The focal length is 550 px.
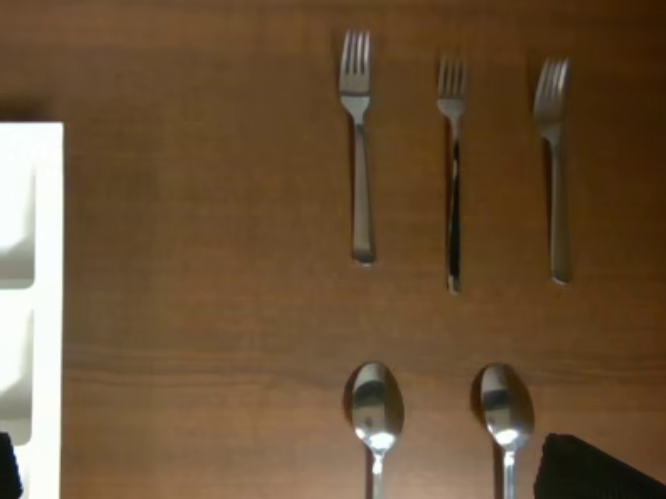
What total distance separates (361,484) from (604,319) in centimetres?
24.6

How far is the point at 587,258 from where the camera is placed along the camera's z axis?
1.603 feet

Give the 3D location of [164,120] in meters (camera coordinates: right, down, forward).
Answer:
(-0.135, -0.103, 0.428)

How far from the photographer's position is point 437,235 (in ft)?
1.517

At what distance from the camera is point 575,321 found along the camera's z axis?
47.8 centimetres

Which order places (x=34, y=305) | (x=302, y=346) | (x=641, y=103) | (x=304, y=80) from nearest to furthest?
(x=34, y=305) → (x=302, y=346) → (x=304, y=80) → (x=641, y=103)

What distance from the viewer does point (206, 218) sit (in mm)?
423

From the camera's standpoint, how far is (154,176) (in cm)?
41.9

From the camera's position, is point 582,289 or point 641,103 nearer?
point 582,289

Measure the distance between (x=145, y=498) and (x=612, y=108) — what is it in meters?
0.509

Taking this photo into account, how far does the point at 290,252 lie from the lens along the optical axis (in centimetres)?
43.3

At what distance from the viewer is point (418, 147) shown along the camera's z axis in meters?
0.471

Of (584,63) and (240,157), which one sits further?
(584,63)

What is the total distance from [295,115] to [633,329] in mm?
335

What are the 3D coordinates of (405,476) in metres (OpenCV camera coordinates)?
(0.055, 0.175, 0.427)

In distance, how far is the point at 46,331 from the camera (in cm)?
33.8

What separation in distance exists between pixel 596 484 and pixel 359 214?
14.65 inches

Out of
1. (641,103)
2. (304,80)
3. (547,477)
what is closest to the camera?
(547,477)

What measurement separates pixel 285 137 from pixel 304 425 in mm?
229

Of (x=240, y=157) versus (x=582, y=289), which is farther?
(x=582, y=289)

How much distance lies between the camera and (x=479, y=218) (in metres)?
0.473

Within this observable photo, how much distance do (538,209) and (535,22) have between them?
17.1cm

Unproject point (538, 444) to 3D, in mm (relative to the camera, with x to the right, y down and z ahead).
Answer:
(163, 156, 454)
